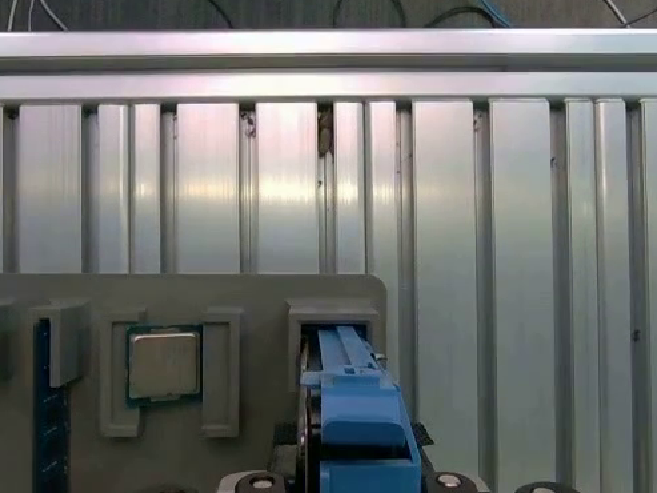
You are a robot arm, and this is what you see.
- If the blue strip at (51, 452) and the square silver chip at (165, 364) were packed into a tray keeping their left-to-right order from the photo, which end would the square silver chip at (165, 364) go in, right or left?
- Right
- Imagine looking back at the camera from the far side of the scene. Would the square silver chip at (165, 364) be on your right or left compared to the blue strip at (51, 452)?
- Left
